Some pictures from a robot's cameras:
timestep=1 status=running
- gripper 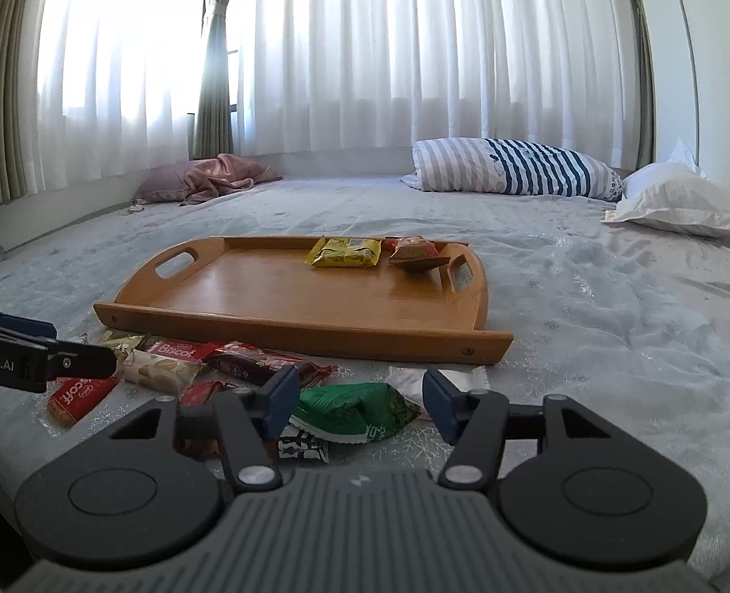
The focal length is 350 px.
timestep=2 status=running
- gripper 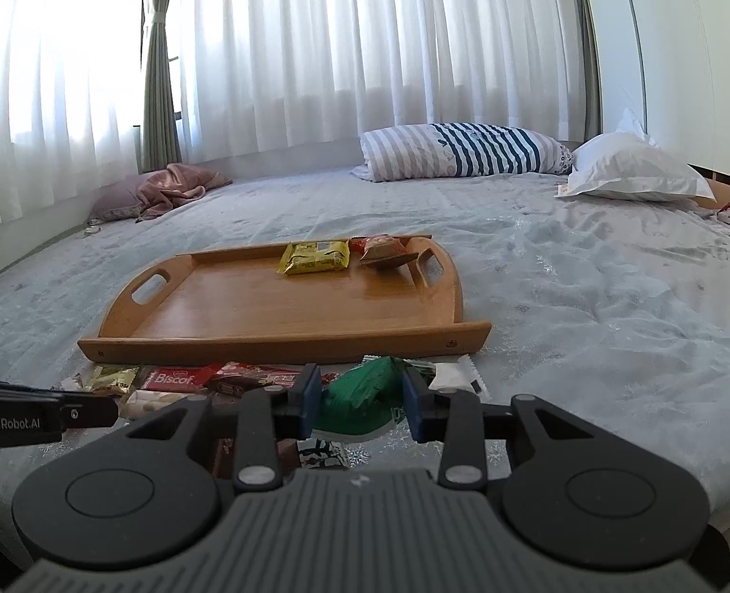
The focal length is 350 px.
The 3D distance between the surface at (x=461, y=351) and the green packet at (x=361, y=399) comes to 15.6 cm.
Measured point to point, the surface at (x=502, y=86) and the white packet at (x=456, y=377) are 179.2 cm apart.
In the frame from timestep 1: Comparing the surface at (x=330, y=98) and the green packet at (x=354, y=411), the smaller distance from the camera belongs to the green packet at (x=354, y=411).
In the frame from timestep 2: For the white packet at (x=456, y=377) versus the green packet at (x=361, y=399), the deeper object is the white packet.
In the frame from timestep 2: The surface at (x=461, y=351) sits 26.3 cm from the camera.
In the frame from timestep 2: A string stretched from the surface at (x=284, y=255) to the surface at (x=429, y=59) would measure 151.5 cm.
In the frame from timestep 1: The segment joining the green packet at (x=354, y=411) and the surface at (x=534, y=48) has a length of 189.4 cm.
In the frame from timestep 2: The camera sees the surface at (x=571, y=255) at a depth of 43.0 cm.
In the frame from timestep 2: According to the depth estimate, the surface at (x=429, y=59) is 141.3 cm from the camera.
